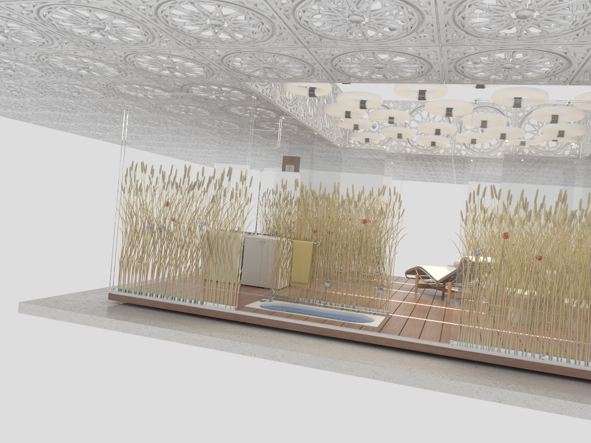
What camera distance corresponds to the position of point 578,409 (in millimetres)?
4431

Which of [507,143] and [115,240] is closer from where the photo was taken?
[507,143]

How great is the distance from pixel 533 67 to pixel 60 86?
20.9 ft

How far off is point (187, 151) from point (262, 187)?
2.50 m

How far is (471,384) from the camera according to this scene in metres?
4.70

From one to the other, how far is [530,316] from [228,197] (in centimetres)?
358

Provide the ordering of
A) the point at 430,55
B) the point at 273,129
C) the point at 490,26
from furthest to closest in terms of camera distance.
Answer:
the point at 273,129 → the point at 490,26 → the point at 430,55

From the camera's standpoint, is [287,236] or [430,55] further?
[287,236]

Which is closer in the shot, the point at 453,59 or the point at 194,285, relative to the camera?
the point at 453,59

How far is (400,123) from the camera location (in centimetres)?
682

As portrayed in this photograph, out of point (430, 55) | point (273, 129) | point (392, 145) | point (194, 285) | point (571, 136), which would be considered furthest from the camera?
point (273, 129)

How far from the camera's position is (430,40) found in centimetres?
429

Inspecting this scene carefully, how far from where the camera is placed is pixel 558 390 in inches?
186

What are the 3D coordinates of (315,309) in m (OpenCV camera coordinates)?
(0.27, 1.18, 6.87)

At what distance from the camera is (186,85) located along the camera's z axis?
6782mm

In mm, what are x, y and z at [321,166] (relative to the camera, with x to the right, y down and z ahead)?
(367, -761, 7145)

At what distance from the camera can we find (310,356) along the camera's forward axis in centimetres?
517

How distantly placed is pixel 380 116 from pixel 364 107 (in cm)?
111

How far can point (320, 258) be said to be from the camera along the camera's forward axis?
7.14 m

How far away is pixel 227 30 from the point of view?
4499mm

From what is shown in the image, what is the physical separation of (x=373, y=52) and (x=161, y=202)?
10.7ft

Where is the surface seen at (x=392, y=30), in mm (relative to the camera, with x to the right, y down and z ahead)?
(1083, -2143, 5733)

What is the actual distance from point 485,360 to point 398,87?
360 cm
